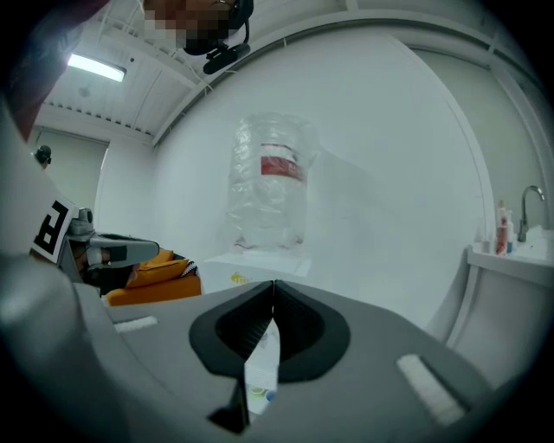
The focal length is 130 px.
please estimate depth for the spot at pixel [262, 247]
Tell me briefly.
The spot at pixel [262, 247] lies at roughly 14.5 in from the camera.
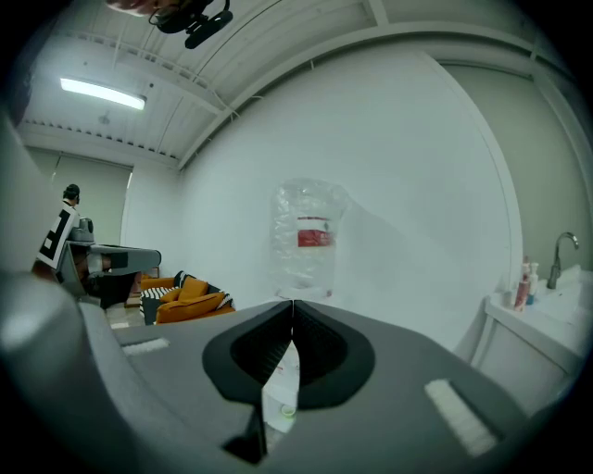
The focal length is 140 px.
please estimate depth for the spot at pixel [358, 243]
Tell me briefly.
The spot at pixel [358, 243] lies at roughly 25.2 in from the camera.
